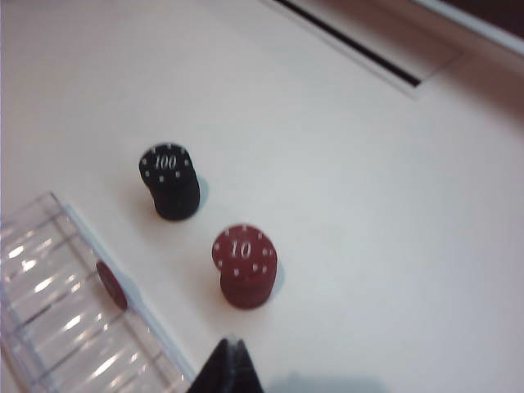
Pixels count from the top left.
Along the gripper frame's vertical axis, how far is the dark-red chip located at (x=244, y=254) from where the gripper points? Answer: down: 3.1 inches
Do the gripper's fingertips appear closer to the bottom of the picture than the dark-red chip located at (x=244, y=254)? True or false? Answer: true
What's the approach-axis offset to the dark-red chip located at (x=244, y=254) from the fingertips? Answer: 4.9 inches
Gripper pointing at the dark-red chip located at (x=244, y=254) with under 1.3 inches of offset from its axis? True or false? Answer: false
